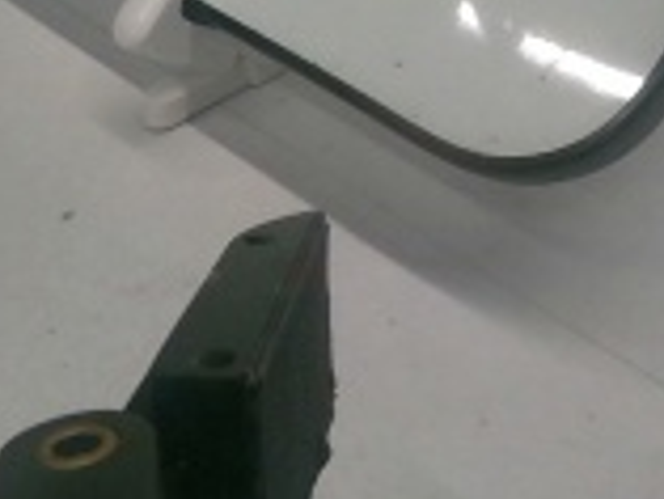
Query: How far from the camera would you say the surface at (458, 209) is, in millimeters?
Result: 199 millimeters or so.
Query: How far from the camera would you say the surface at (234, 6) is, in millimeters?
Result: 203 millimeters or so.
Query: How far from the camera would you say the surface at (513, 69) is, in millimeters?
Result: 163 millimeters or so.
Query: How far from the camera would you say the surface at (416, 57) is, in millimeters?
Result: 175 millimeters or so.
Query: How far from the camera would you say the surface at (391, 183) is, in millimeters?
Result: 207 millimeters or so.
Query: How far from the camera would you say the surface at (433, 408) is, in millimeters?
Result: 165 millimeters or so.
